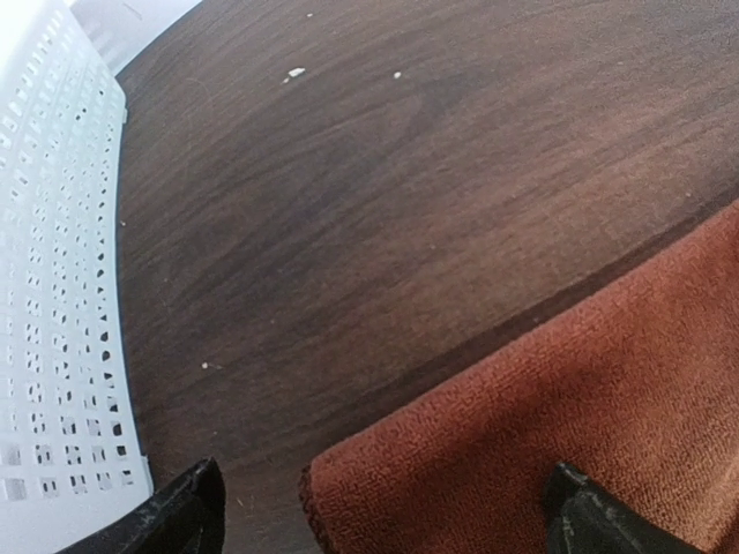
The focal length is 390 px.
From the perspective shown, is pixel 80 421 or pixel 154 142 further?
pixel 154 142

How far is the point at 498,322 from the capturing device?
113mm

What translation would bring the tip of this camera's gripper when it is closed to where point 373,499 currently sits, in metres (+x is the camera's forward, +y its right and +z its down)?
(0.006, -0.003, 0.006)

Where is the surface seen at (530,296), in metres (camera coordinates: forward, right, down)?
(0.112, 0.046, 0.002)

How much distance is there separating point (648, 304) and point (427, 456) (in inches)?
2.94

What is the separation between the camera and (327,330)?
130 mm

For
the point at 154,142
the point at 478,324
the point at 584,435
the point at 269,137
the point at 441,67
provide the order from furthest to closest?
the point at 154,142, the point at 269,137, the point at 441,67, the point at 478,324, the point at 584,435

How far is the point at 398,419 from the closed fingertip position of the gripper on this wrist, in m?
0.021

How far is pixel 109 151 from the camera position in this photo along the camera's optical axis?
0.605ft

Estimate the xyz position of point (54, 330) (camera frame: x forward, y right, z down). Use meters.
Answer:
(0.111, -0.122, 0.016)

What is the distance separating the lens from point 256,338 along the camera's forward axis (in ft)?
0.455

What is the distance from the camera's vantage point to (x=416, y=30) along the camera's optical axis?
0.495ft

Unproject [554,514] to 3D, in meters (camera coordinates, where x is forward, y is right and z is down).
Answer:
(0.083, 0.046, 0.059)

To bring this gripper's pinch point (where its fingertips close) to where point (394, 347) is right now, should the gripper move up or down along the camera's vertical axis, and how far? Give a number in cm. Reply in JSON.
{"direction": "up", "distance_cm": 3.4}

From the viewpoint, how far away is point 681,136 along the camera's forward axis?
104 millimetres

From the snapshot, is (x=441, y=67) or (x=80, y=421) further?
(x=441, y=67)

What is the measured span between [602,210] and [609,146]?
2.6 centimetres

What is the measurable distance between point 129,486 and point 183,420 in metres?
0.038

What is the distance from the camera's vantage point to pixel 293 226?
0.475 feet

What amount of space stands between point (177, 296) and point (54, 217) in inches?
2.68

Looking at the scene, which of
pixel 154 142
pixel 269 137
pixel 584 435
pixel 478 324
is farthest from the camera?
pixel 154 142

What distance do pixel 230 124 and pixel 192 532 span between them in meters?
0.176

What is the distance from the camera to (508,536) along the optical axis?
0.089 metres

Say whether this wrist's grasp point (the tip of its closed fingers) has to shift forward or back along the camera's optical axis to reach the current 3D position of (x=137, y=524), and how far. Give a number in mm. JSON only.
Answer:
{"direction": "back", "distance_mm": 35}

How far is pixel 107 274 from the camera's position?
16.0 centimetres

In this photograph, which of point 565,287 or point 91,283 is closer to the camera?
point 565,287

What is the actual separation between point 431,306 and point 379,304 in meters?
0.017
